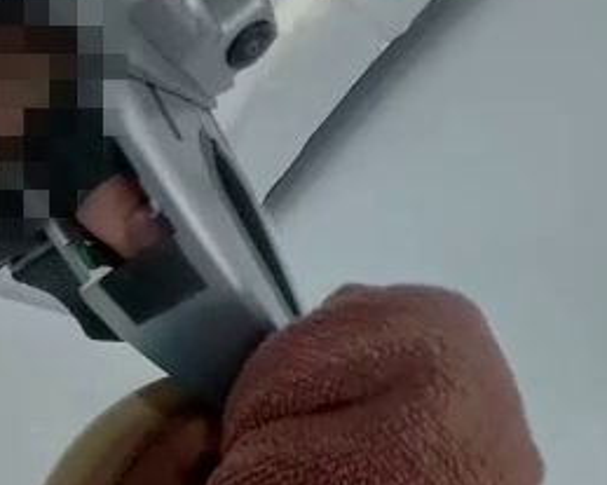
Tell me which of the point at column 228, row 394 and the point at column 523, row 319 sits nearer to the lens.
point at column 228, row 394
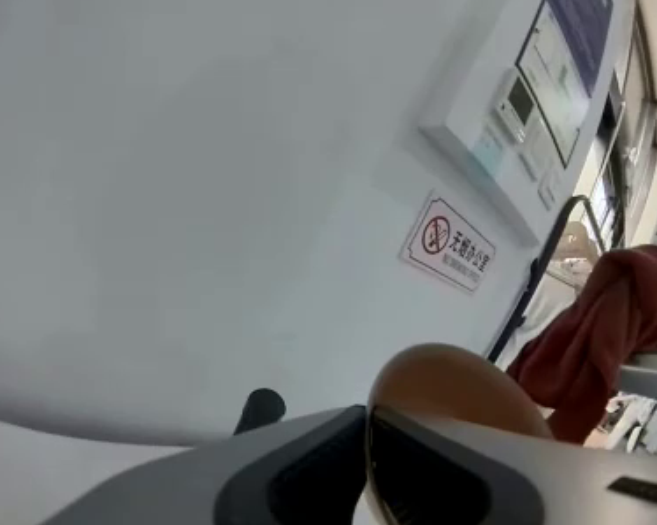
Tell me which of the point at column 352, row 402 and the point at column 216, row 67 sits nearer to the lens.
point at column 216, row 67
